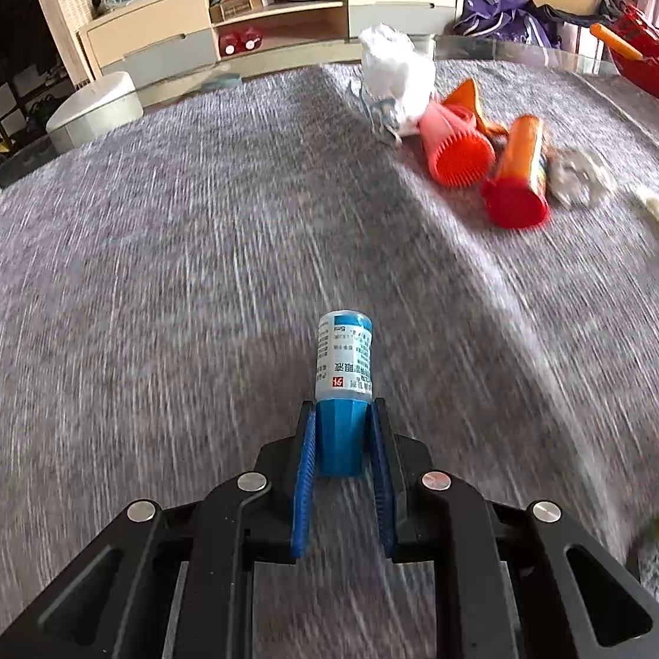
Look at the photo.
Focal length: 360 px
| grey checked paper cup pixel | not in frame |
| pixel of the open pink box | open pink box not visible |
